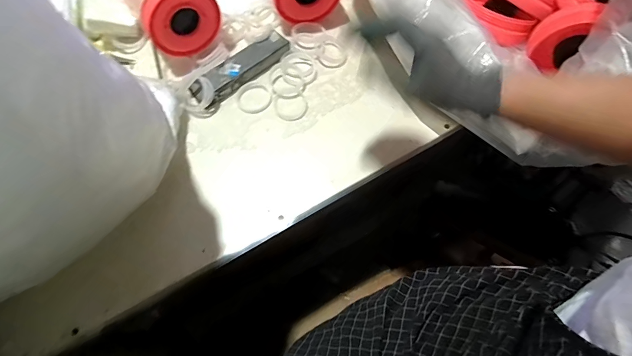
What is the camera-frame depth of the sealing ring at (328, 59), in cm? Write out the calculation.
Opposite edges: (316, 56), (347, 56)
Real size parallel to the image plane: about 5.8 cm
Size in pixels = 347 - 316 = 31 px
Focal length: about 340 px
Distance from the camera = focal length * real size / size in pixels = 340 * 5.8 / 31 = 63.6 cm
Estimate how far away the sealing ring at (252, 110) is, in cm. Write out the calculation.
Opposite edges: (236, 97), (272, 97)
Real size parallel to the image plane: about 6.6 cm
Size in pixels = 272 - 236 = 36 px
Distance from the camera = focal length * real size / size in pixels = 340 * 6.6 / 36 = 62.3 cm
